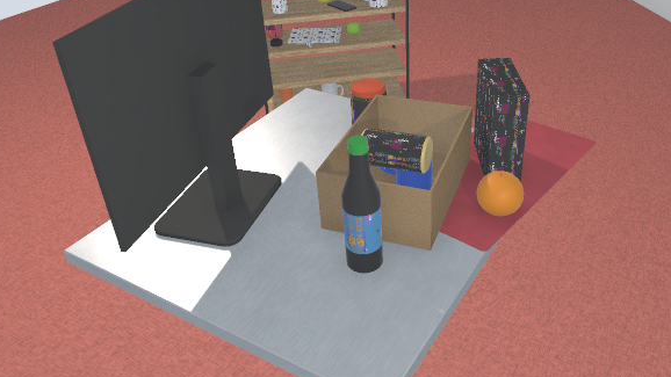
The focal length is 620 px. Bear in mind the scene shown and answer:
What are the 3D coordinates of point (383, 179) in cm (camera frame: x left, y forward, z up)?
(-9.5, 122.2, 1.8)

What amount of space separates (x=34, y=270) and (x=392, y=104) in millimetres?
1788

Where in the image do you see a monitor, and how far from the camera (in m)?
(175, 102), 0.998 m

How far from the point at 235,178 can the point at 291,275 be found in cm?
24.4

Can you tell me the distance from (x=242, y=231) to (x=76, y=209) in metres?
1.904

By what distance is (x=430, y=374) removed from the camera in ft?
6.260

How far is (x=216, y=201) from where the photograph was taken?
1156mm

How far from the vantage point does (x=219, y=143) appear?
1.095m

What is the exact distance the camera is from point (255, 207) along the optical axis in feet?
3.830

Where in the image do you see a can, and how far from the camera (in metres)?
(398,150), 1.074 metres

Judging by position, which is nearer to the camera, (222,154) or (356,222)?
(356,222)

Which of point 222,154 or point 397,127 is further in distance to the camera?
point 397,127

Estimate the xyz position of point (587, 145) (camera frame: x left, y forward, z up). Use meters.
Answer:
(-0.529, 1.275, 0.089)

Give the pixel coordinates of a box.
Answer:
(500, 116)

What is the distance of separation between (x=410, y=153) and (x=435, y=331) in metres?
0.309

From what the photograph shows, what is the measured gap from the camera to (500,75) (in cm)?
113.5

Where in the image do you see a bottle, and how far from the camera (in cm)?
(361, 210), 94.2 cm

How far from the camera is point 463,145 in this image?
117.4 cm

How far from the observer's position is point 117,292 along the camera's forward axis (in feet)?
7.588

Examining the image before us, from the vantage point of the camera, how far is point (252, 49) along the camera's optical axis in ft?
3.985
